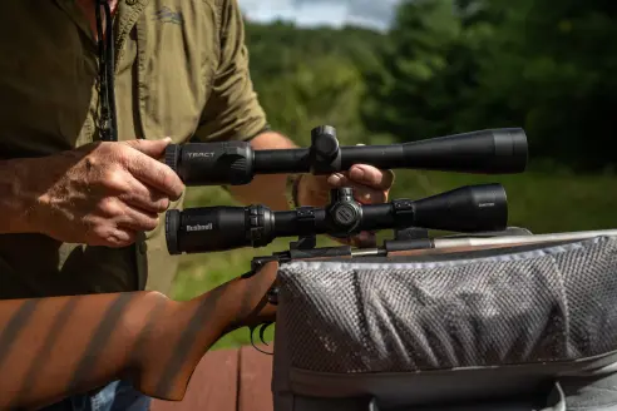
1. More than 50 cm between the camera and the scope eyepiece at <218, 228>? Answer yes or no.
Yes.
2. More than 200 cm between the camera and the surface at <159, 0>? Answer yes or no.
No.
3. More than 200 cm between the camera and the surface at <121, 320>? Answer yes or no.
No.
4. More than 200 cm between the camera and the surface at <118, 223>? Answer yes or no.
No.
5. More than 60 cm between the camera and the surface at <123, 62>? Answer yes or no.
Yes.
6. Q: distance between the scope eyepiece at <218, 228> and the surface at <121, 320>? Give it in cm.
~13 cm
